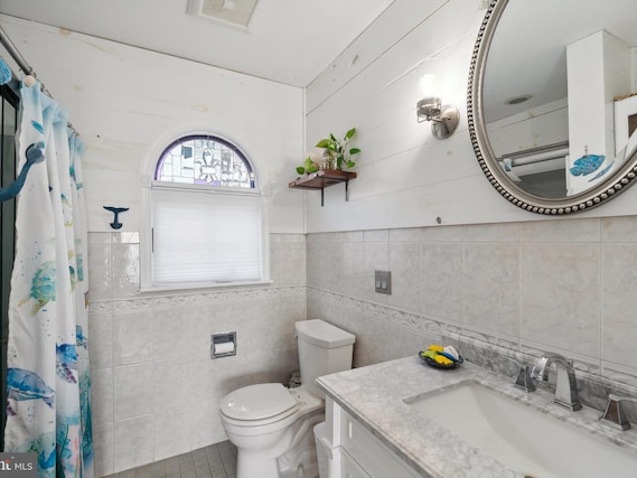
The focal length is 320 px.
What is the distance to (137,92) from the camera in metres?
2.01

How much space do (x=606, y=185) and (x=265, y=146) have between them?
6.53 feet

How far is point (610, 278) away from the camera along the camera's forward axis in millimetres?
874

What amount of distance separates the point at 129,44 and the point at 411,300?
227 cm

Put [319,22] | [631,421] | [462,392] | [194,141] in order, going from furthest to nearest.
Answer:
[194,141]
[319,22]
[462,392]
[631,421]

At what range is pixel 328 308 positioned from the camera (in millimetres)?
2178

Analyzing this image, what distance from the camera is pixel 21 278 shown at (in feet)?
3.58

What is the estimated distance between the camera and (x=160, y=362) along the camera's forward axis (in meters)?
2.02

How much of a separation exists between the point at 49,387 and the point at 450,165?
5.61 feet

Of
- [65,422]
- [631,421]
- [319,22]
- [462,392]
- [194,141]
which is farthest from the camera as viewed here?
[194,141]

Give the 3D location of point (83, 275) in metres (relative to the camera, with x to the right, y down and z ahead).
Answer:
(-1.21, 0.19, 1.63)

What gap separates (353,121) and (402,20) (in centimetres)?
56

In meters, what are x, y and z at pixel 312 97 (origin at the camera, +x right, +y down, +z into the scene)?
(-0.04, -1.07, 2.41)

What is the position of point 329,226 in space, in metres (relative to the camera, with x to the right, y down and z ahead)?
(0.08, -0.08, 2.18)

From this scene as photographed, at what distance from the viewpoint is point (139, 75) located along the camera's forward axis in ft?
6.61

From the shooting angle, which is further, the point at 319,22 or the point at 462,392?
the point at 319,22

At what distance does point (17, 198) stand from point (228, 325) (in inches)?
54.2

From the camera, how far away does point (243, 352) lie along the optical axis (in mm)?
2247

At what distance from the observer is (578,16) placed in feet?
2.99

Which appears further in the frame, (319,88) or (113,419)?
(319,88)

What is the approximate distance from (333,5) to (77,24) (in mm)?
1446

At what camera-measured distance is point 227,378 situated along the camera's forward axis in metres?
2.20

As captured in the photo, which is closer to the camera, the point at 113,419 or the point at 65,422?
the point at 65,422
